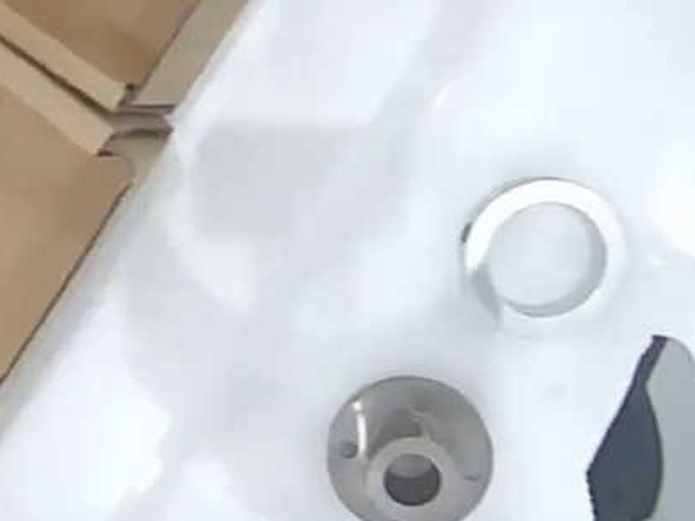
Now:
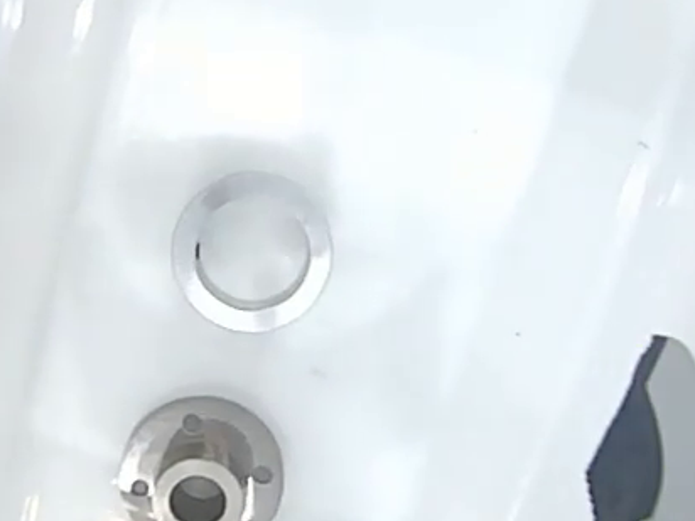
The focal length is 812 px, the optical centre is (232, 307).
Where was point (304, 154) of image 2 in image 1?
[614, 181]
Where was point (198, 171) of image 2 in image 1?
[507, 165]
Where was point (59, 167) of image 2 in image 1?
[372, 122]
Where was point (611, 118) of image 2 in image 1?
out of view
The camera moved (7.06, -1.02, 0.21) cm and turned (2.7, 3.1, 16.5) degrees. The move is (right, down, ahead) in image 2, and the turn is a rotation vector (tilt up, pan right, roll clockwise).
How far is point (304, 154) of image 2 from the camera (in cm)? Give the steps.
In image 1: (614, 181)
Lens distortion: small
Corrected for the turn = (614, 181) rotated by (-2.7, -3.1, -16.5) degrees = (515, 128)
Parallax in x = 515 − 304 = 211 px
Pixels from centre = 515 − 232 = 283 px
Depth = (focal length × move right − pixels from centre × move ahead) / parallax = (812 × 7.06 − 283 × 0.21) / 211 = (5732.72 − 59.43) / 211 = 5673.29 / 211 = 26.9 cm
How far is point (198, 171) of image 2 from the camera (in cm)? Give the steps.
In image 1: (507, 165)
Lens distortion: small
Corrected for the turn = (507, 165) rotated by (-2.7, -3.1, -16.5) degrees = (413, 141)
Parallax in x = 413 − 198 = 215 px
Pixels from centre = 413 − 232 = 181 px
Depth = (focal length × move right − pixels from centre × move ahead) / parallax = (812 × 7.06 − 181 × 0.21) / 215 = (5732.72 − 38.01) / 215 = 5694.71 / 215 = 26.5 cm
